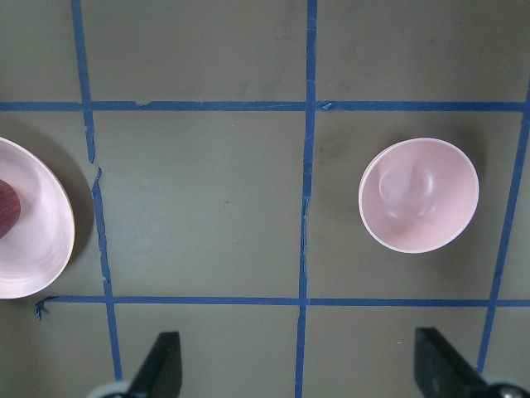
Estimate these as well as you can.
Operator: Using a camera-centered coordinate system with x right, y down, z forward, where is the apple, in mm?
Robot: (-278, 3, 416)
